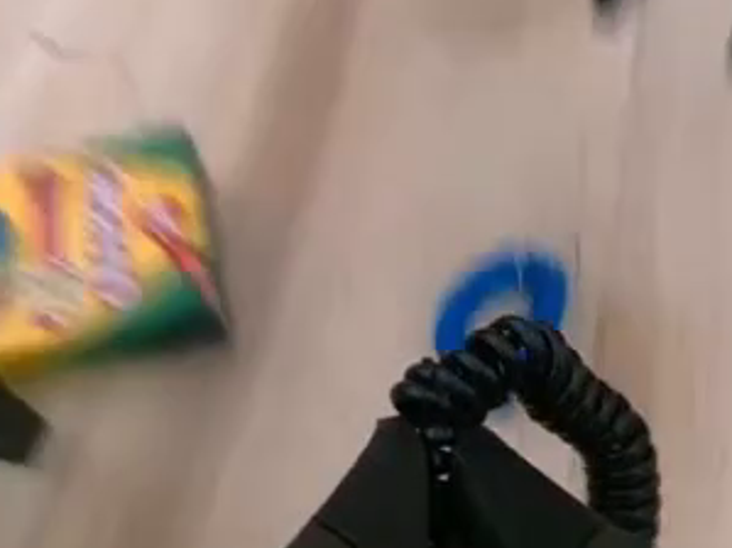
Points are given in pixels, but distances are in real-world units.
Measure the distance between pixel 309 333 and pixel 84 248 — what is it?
79 mm

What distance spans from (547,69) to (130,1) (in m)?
0.177

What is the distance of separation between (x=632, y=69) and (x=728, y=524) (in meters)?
0.178

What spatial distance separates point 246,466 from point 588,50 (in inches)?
8.34

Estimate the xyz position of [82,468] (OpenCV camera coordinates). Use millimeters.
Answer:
(-92, 63, 251)

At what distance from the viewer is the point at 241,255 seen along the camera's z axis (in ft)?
0.939

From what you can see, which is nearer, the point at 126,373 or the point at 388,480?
the point at 388,480

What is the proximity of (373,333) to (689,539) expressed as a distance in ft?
0.389

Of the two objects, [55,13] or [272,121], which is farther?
[55,13]

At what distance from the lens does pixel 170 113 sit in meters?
0.316

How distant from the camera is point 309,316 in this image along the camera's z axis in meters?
0.274

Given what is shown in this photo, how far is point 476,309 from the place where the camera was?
0.270 meters

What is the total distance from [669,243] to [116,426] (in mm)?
202

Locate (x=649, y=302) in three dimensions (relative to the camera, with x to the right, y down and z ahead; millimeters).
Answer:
(98, 10, 273)

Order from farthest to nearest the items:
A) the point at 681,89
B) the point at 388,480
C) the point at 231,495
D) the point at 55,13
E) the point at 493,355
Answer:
the point at 55,13 → the point at 681,89 → the point at 231,495 → the point at 493,355 → the point at 388,480

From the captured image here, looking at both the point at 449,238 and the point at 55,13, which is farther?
the point at 55,13

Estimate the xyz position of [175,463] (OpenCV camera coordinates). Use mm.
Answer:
(-62, 61, 252)

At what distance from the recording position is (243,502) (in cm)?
24.5

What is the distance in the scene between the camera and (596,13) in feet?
1.097

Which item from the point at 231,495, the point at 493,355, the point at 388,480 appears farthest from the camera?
the point at 231,495

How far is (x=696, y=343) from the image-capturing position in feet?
0.873

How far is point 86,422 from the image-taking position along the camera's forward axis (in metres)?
0.258

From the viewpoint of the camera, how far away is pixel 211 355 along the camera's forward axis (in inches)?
10.57
